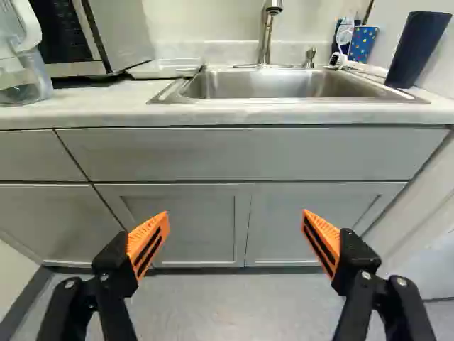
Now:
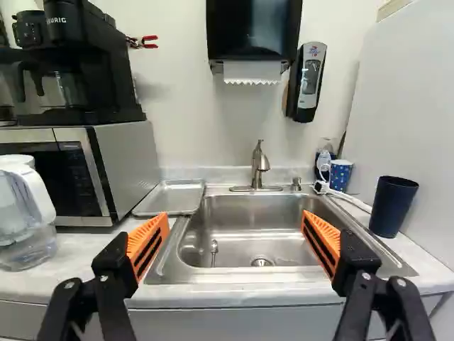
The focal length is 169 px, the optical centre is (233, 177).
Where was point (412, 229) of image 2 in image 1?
[433, 76]
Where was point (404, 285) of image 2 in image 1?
on the gripper
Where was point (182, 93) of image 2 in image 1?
out of view
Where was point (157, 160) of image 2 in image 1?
[149, 33]
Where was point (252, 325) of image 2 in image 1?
[255, 150]
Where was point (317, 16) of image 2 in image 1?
out of view
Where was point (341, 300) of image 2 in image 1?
[346, 121]
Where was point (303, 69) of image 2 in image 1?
out of view
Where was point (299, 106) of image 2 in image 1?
out of view
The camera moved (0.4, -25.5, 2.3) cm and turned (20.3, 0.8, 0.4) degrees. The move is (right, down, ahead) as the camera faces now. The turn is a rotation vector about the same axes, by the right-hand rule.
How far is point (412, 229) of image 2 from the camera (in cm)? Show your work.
Match in image 1: (433, 76)
Lens distortion: too large to triangulate
Depth ≈ 48.2 cm
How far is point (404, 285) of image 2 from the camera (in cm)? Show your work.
Match in image 1: it moves with the camera, so can't triangulate
Depth ≈ 9.6 cm
